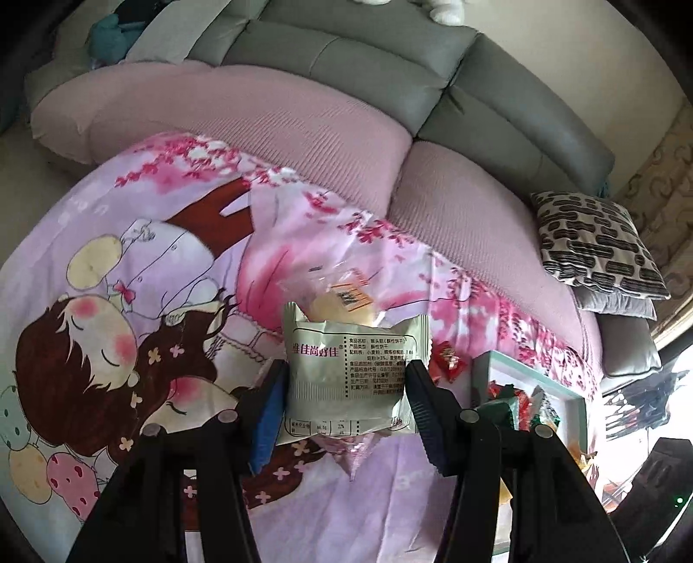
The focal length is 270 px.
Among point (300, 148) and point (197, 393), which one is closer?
point (197, 393)

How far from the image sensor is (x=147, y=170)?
23.4 centimetres

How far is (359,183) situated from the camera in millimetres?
409

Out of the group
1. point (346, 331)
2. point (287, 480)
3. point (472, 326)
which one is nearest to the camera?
point (346, 331)

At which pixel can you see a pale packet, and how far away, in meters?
(351,371), 0.112 meters

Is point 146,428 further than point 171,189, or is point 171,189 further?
point 171,189

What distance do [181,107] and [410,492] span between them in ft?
2.320

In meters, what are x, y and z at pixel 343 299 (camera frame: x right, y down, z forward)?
(-0.002, 0.001, 0.209)

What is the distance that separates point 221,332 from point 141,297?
0.257ft

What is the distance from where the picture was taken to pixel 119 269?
0.560ft

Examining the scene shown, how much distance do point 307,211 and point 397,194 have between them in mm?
252

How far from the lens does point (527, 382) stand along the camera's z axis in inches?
11.42

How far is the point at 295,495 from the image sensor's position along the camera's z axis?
0.508 ft

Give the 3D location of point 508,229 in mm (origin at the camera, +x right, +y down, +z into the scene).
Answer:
(363, -153, 497)

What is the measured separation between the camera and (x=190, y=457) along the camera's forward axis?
0.061 meters

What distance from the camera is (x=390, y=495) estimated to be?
6.90 inches

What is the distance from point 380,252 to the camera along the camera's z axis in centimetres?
30.5

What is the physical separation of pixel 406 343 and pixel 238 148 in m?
0.385
